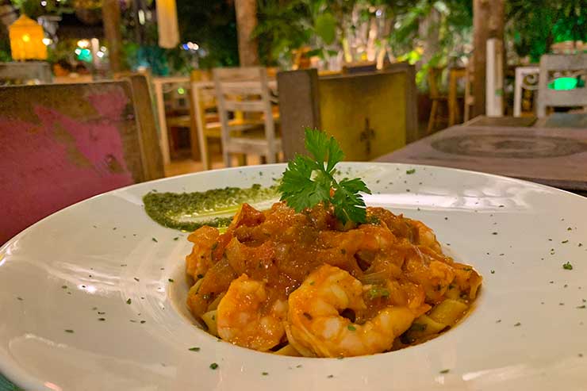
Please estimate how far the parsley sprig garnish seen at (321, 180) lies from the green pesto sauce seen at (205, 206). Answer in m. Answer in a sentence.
A string stretched from the parsley sprig garnish seen at (321, 180) to the green pesto sauce seen at (205, 206) would measure 0.102 m.

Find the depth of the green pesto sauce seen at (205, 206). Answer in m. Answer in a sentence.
The camera sees the green pesto sauce seen at (205, 206) at a depth of 0.474 m.

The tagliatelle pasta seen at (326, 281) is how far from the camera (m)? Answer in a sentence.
The tagliatelle pasta seen at (326, 281) appears at a camera distance of 0.348 m.

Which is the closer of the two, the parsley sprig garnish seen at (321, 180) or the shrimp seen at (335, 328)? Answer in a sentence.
Of the parsley sprig garnish seen at (321, 180) and the shrimp seen at (335, 328), the lower depth value goes to the shrimp.

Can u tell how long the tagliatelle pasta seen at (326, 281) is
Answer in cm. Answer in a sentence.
Taking its longest dimension, the tagliatelle pasta seen at (326, 281) measures about 13.6 cm.

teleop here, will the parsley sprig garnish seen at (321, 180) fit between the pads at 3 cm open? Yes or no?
No.

